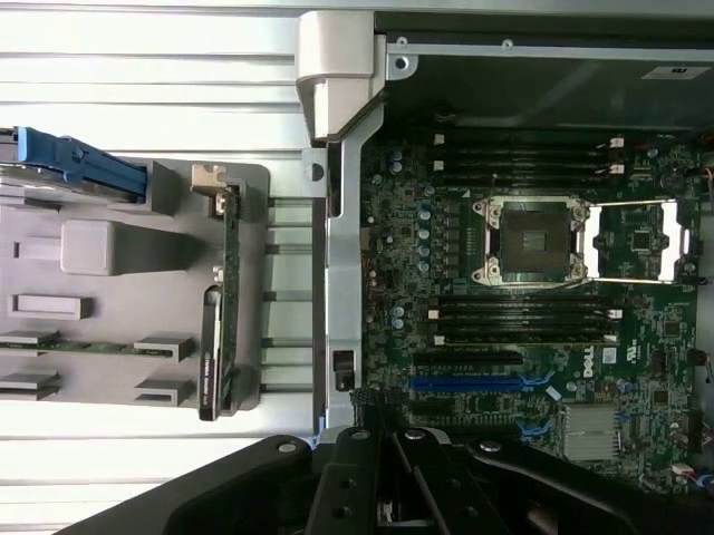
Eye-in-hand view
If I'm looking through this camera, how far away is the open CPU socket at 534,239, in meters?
The depth is 0.356 meters.

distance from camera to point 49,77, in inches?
Roughly 14.3 inches.

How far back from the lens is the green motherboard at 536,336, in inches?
Close to 14.1 inches.

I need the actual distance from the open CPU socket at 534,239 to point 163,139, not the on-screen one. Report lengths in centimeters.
approx 31.9 centimeters

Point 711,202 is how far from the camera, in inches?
Close to 13.7 inches.

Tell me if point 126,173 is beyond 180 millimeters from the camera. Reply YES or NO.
YES

